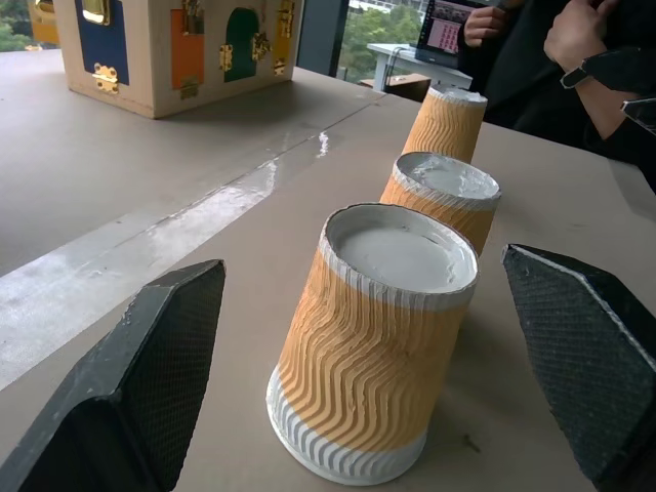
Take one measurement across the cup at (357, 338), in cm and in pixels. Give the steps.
True size ≈ 5.8 cm
Opposite edges: (293, 317), (446, 368)
Apparent size = sqrt((446 - 293)^2 + (368 - 317)^2) = 161 px
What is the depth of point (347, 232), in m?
0.143
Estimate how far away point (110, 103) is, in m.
0.427
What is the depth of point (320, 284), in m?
0.132
